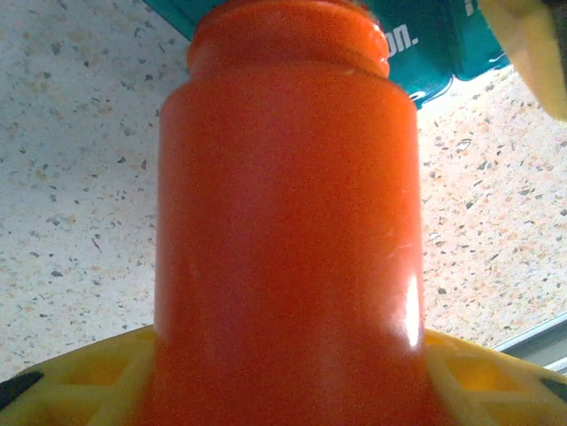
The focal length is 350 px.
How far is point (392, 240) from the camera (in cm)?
5.9
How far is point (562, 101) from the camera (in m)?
0.067
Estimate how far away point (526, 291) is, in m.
0.172
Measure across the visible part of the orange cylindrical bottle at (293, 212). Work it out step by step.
Real size ≈ 4.9 cm
Endpoints: (159, 213), (418, 212)
Apparent size = √((418 − 159)² + (213 − 212)²) = 259 px
